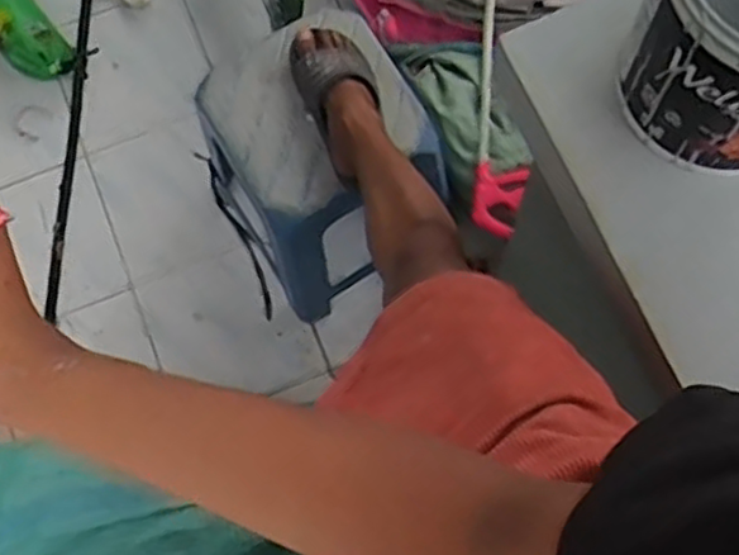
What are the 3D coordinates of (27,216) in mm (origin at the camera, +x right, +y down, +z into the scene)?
(-676, -120, 1680)

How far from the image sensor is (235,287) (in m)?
1.63

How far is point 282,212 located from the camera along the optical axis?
123.1cm

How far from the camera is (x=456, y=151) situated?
4.721 ft

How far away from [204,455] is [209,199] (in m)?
1.29

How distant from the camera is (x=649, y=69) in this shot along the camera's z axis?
2.098 ft

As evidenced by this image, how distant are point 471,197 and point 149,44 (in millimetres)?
791

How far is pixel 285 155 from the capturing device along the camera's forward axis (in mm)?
1220

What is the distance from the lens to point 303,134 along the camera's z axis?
48.10 inches

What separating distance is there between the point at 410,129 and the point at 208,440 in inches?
36.04

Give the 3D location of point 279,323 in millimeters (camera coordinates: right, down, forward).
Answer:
(-172, 90, 1605)

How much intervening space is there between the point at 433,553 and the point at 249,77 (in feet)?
3.16

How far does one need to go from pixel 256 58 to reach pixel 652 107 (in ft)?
2.41

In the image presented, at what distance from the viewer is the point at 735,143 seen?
2.120 ft

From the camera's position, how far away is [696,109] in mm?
626

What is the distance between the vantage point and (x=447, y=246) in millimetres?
802

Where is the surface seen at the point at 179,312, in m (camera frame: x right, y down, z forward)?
(-0.371, 0.069, 1.645)

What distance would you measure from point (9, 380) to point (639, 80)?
1.683 feet
